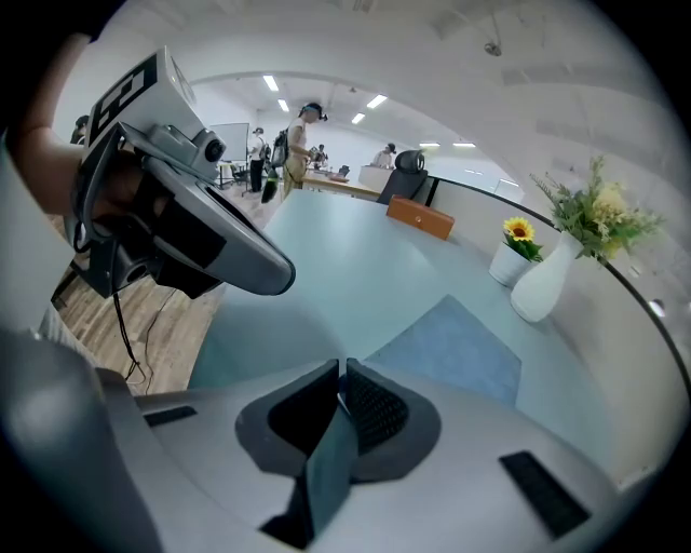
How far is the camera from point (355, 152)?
4.220 meters

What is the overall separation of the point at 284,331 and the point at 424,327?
14.1 centimetres

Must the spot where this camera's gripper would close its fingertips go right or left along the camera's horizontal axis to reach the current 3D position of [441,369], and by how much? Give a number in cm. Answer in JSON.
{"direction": "right", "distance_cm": 9.4}

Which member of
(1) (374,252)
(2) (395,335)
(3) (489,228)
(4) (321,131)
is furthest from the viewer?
(4) (321,131)

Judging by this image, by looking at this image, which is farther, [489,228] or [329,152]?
[329,152]

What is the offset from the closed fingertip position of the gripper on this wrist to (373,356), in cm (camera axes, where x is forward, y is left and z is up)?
(2.5, -3.2, -1.2)

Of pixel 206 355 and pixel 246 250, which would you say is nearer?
pixel 246 250

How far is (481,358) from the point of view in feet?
0.450

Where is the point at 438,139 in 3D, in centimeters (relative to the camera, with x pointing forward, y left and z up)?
(361.3, -289.0, 429.5)

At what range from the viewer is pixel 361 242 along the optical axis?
0.328m

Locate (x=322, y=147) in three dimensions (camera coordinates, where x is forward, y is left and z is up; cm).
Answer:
(392.2, 62.0, 386.5)

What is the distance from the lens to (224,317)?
13.4 cm

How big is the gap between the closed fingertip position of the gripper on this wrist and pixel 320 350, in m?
0.031

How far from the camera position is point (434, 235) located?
1.735 ft

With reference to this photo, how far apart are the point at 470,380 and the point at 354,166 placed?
568.1cm

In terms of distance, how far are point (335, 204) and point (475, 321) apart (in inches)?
21.09

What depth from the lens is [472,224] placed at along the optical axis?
0.627 meters

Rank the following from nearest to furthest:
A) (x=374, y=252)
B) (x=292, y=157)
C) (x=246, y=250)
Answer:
1. (x=246, y=250)
2. (x=374, y=252)
3. (x=292, y=157)

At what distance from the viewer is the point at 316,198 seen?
586 mm

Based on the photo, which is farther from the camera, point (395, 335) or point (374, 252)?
point (374, 252)

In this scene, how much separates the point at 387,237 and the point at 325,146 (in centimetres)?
542.8

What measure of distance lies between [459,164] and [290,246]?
580.0 centimetres

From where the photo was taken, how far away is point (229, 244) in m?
0.067

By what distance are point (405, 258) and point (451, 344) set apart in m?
0.201

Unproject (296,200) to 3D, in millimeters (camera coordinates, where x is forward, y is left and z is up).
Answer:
(507, 160, 273)

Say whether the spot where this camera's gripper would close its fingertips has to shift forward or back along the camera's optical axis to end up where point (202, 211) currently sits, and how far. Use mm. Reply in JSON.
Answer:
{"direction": "back", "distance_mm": 50}

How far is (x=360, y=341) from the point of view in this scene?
0.486ft
